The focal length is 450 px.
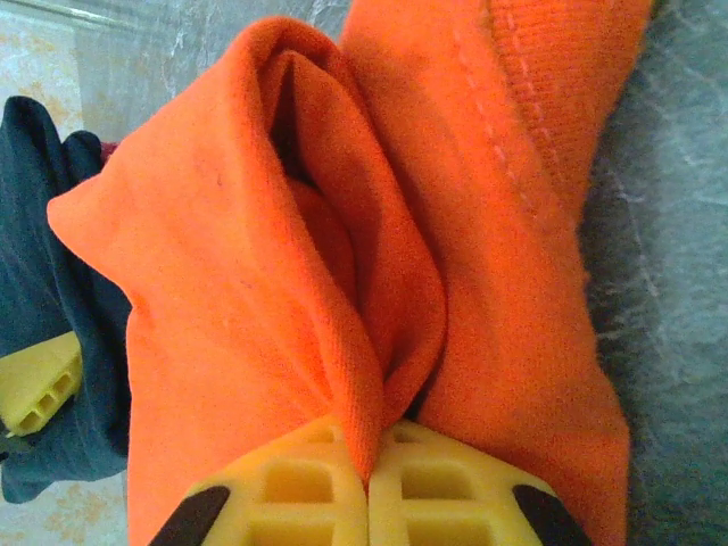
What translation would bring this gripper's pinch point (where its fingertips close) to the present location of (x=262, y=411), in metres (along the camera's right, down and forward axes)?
(-0.024, -0.004, 0.004)

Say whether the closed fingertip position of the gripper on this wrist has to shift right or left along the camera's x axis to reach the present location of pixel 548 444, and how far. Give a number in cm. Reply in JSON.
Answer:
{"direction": "right", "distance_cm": 2.7}

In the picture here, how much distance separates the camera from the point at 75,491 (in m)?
0.46

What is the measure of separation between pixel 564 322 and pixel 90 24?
1.504ft

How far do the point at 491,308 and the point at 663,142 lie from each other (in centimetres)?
3.4

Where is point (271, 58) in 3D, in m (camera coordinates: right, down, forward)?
(-0.016, -0.034, 0.072)

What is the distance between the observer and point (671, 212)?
62 mm

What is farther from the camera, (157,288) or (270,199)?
(157,288)

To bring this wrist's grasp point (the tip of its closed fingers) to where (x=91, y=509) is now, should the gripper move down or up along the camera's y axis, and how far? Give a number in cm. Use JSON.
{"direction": "down", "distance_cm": 21.7}

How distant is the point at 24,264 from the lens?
0.883 feet

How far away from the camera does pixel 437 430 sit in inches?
3.02

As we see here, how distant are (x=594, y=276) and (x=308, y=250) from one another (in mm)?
46

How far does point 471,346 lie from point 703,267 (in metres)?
0.03

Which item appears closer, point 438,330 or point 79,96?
point 438,330

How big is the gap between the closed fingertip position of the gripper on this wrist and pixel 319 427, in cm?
1.6

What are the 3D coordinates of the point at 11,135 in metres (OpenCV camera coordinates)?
(-0.221, -0.082, 0.272)

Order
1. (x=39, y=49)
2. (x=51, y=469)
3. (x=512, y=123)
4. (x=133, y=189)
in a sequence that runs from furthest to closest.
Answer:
(x=39, y=49), (x=51, y=469), (x=133, y=189), (x=512, y=123)

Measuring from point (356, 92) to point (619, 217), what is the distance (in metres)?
0.05

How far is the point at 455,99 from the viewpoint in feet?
0.22

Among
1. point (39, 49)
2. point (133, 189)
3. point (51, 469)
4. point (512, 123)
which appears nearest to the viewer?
point (512, 123)

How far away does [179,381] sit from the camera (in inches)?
4.80

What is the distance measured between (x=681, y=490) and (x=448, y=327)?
40mm

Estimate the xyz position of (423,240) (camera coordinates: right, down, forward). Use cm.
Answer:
(0.9, -0.5, 7.7)

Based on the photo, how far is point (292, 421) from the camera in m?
0.09

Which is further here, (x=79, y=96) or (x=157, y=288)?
(x=79, y=96)

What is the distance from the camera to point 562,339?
6.3cm

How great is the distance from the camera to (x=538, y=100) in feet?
0.20
